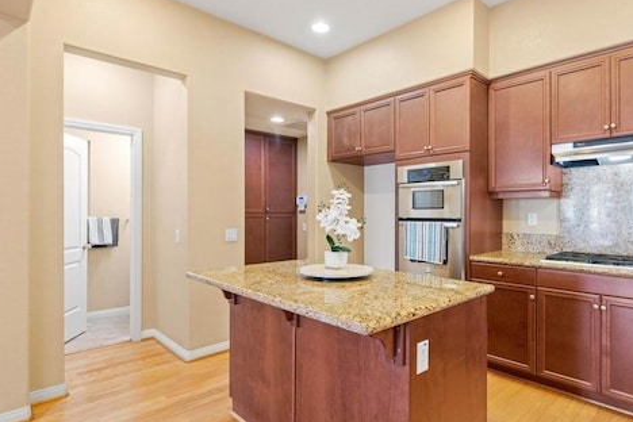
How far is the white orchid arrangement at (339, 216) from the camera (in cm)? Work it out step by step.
Endpoints: (330, 196), (351, 250)
Real size ≈ 32.2 cm
Apparent size = √((351 - 330)² + (250 - 196)²) = 58 px
Focal length ≈ 380 px
Distance = focal length × real size / apparent size = 380 × 32.2 / 58 = 211.0 cm
